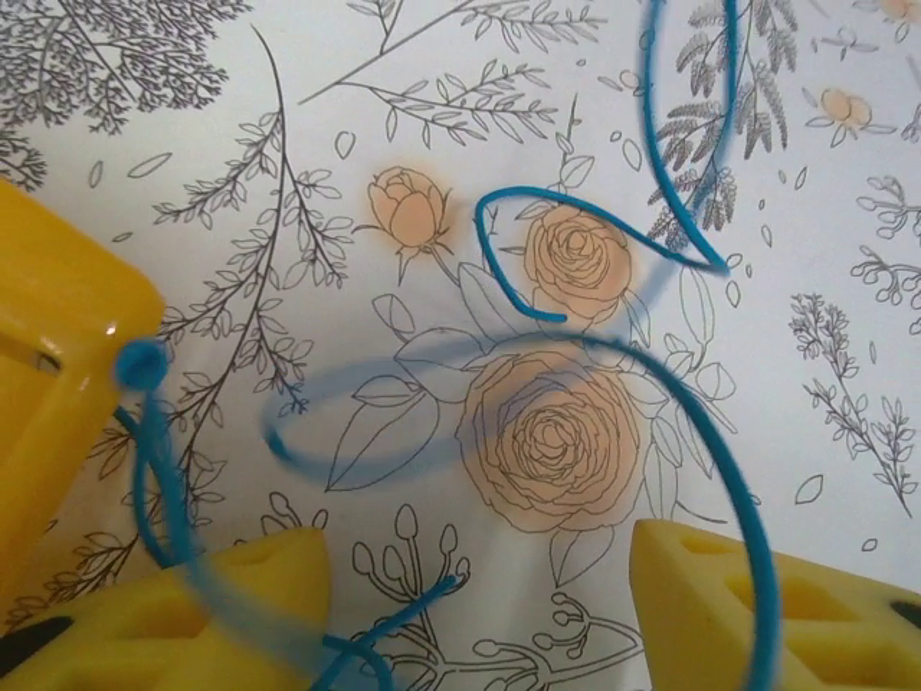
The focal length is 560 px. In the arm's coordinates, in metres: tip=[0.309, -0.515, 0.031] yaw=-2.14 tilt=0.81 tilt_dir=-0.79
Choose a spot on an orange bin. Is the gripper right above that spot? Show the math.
Orange bin: pixel (51, 362)
Going straight down, the gripper lands at: (464, 550)
Gap right in the picture ≈ -0.057 m
Gap up in the picture ≈ 0.022 m
Picture right, in the arm's axes = (cos(yaw), sin(yaw)) = (cos(-2.14), sin(-2.14)) = (-0.539, -0.842)
Picture up, in the arm's axes = (-sin(yaw), cos(yaw)) = (0.842, -0.539)
Move = gap right × picture right + gap up × picture up = -0.057 × (-0.539, -0.842) + 0.022 × (0.842, -0.539) = (0.049, 0.036) m
Goal = tip + move = (0.309, -0.515) + (0.049, 0.036) = (0.358, -0.479) m
Distance to move = √(0.049² + 0.036²) = 0.061 m
Lined up (within 0.02 m)? 0.061 ≥ 0.02, so no
